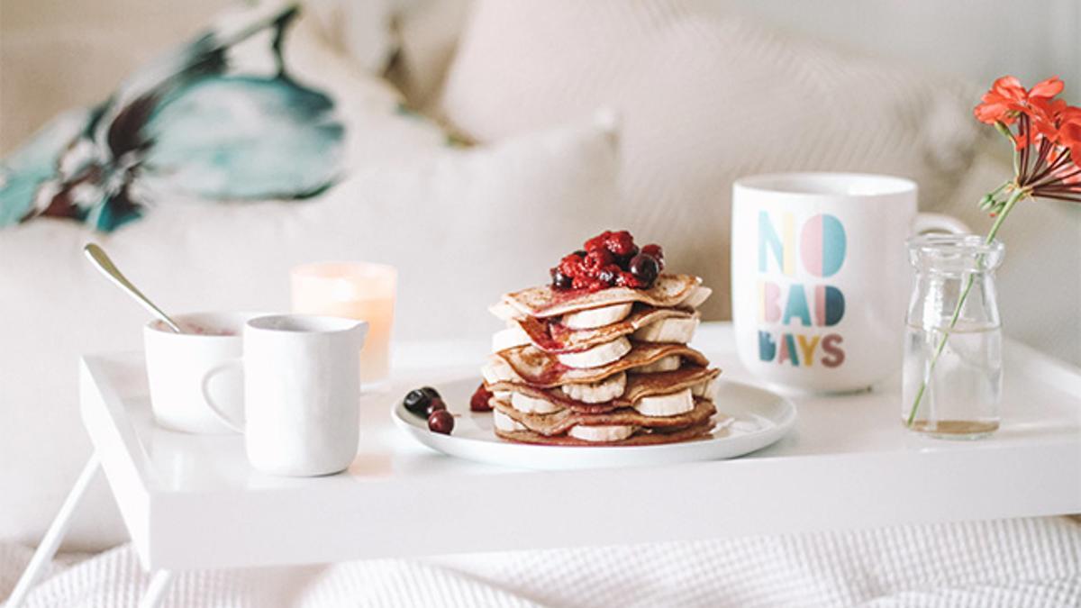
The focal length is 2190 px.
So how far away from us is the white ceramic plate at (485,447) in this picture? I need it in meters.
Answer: That's 0.986 meters.
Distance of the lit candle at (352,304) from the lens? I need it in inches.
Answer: It's roughly 45.3 inches from the lens.
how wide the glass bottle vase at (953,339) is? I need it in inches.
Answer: It measures about 1.8 inches.
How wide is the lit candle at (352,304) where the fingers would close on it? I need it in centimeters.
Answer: About 5.2 centimeters, judging by the image.
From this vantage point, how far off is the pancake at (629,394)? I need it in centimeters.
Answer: I'd estimate 99.9 centimeters.
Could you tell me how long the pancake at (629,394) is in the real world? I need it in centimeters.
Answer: Estimated 10.6 centimeters.
